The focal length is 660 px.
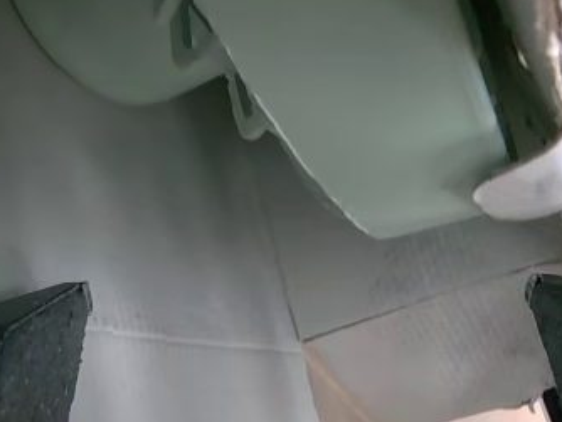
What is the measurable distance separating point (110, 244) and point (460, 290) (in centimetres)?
8.5

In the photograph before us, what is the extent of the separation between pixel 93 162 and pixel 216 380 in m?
0.050

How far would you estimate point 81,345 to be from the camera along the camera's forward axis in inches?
3.96

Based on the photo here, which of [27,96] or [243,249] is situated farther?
[243,249]

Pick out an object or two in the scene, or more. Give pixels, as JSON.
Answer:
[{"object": "pale green fan", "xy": [325, 81]}]

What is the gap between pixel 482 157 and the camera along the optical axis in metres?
0.075

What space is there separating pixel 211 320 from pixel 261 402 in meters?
0.024

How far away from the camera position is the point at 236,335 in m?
0.145

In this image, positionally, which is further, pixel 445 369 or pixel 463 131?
pixel 445 369

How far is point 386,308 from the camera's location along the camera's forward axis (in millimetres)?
165

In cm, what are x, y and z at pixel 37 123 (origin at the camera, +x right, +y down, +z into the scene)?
(-4.1, -1.5, 11.1)

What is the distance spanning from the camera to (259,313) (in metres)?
0.158

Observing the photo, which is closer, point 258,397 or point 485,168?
point 485,168

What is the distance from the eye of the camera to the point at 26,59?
11.4 centimetres

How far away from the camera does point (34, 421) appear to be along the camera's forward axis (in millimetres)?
78

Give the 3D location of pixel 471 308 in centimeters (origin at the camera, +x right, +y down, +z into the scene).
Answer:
(4.7, 2.4, 16.1)

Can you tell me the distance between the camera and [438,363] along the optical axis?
7.00 inches
